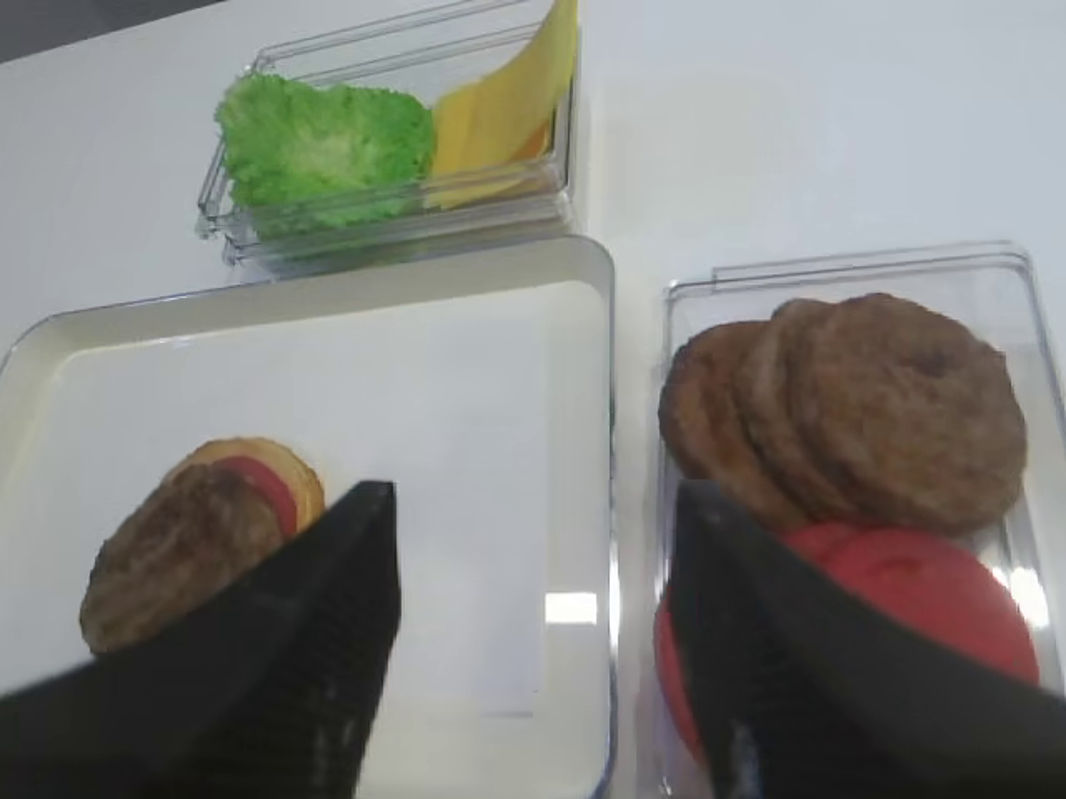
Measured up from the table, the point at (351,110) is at 4.2 centimetres.
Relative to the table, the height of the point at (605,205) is 0.0 centimetres.
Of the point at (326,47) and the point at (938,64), the point at (938,64) is lower.
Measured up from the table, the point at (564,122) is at 6.0 centimetres.
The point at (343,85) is 4.3 centimetres above the table.
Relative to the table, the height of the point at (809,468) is 5.0 centimetres.
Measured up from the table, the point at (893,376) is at 4.6 centimetres.
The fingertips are 20.7 centimetres off the table.
